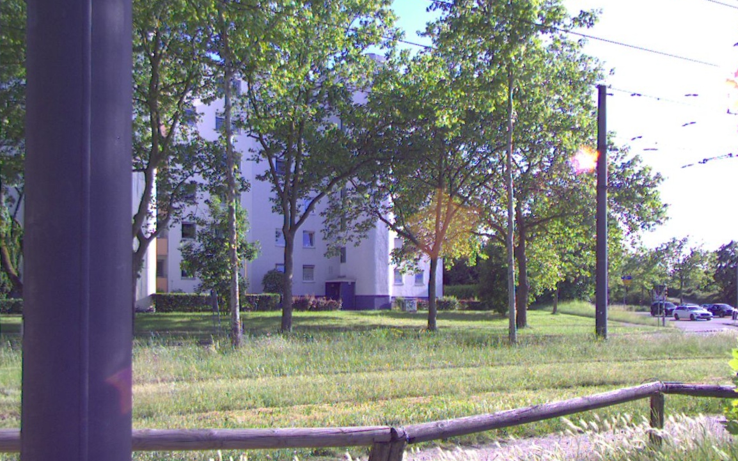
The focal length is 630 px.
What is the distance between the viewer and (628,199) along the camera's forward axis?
34072 mm

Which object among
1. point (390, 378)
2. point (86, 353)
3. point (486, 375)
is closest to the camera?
point (390, 378)

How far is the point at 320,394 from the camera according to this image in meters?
8.44

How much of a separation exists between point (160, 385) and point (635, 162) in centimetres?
3043

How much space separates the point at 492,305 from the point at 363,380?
137 feet

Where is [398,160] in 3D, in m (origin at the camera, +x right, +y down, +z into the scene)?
(1.47, -3.36, 32.56)

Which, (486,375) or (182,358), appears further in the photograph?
(182,358)

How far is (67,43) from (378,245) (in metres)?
50.6

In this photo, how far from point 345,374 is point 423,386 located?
2039mm

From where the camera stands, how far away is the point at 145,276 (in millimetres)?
39848

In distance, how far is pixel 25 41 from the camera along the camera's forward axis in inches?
69.3

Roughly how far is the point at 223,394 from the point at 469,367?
5483 mm

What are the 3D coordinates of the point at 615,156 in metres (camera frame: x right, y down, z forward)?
(12.72, -3.57, 34.09)

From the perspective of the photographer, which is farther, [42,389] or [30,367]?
[30,367]

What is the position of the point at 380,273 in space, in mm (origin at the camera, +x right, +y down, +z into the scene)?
(949, 3509, 52397)

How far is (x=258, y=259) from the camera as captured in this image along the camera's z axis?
164 feet

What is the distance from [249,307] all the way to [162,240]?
36.7 ft

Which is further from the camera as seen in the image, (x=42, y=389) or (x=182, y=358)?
(x=182, y=358)

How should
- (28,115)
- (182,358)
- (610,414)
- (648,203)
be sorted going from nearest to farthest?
(28,115) → (610,414) → (182,358) → (648,203)

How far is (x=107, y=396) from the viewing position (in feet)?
24.8

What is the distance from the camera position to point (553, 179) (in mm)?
34098

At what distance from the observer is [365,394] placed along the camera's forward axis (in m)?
8.72

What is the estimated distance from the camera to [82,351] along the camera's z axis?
41.5 ft
